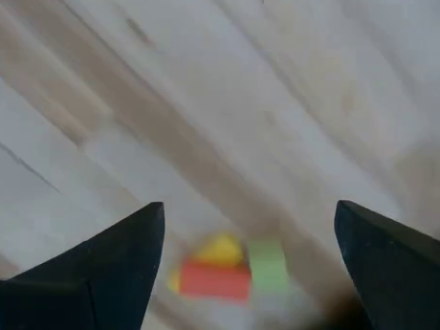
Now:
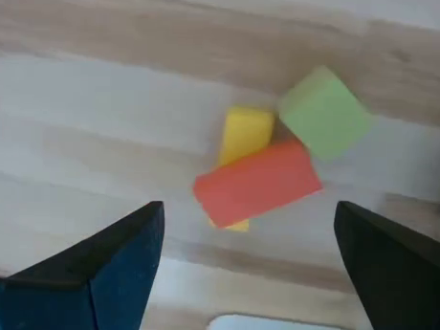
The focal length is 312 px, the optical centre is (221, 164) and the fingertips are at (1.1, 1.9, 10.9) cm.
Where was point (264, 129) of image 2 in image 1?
[235, 255]
